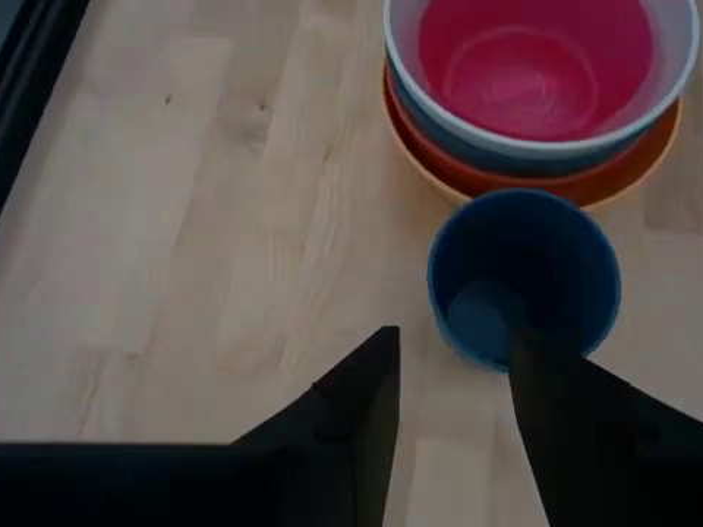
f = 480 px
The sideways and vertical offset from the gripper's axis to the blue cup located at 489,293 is 1.5 inches to the right and 2.3 inches down.
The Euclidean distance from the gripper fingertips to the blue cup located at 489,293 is 7.3 inches.
